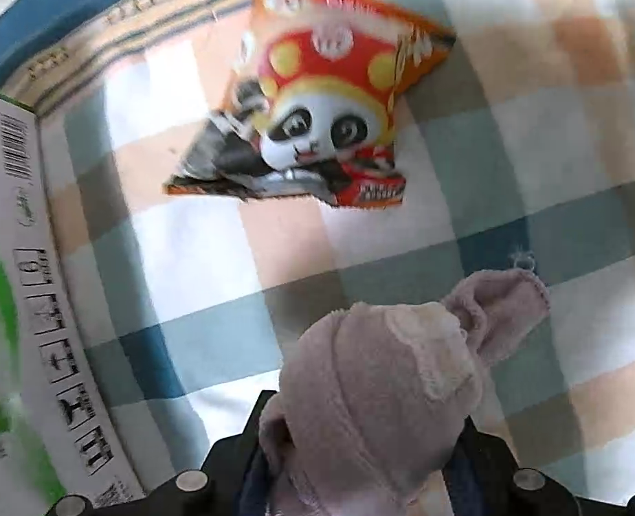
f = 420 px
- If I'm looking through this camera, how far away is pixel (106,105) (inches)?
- 6.1 inches.
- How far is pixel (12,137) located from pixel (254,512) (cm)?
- 17.9 centimeters.
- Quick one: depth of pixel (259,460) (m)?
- 0.086 meters.
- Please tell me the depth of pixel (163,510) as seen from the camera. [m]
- 0.063 meters.
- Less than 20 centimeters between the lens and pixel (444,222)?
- Yep.
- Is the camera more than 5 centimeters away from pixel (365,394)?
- Yep.
